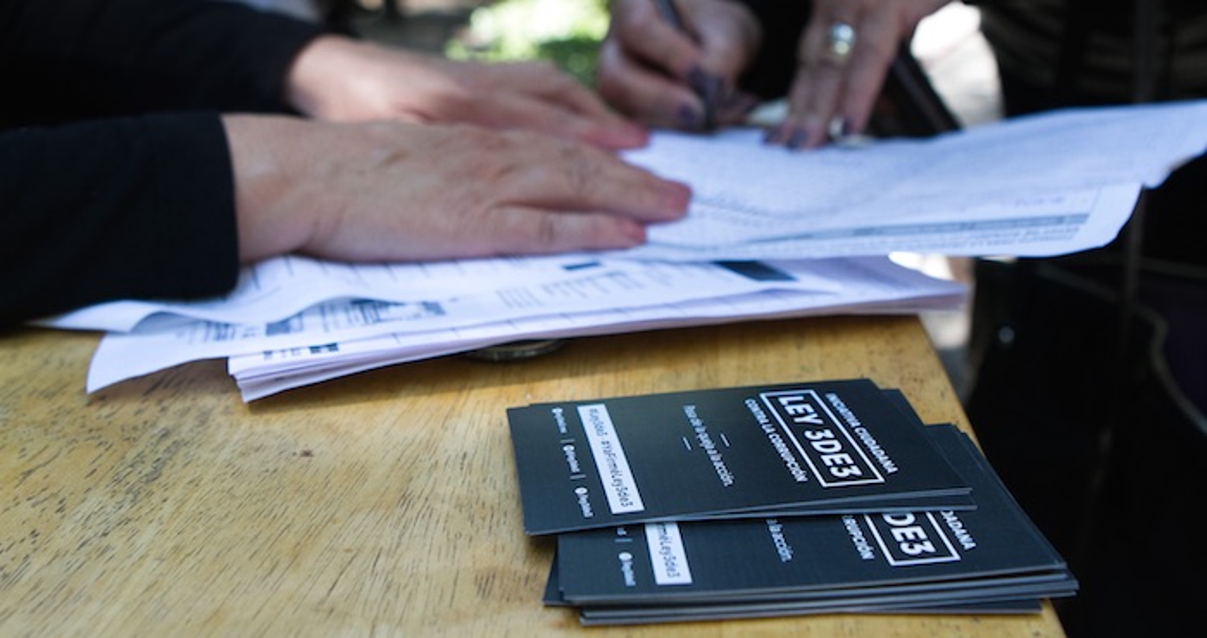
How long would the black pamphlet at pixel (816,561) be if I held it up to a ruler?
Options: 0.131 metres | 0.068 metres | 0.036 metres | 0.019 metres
0.131 metres
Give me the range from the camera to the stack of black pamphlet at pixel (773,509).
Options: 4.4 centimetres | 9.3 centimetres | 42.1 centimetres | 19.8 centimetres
42.1 centimetres
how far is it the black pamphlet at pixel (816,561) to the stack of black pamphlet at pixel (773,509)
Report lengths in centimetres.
2.1 centimetres
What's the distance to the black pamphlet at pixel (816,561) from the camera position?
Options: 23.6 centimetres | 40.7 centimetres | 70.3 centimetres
40.7 centimetres
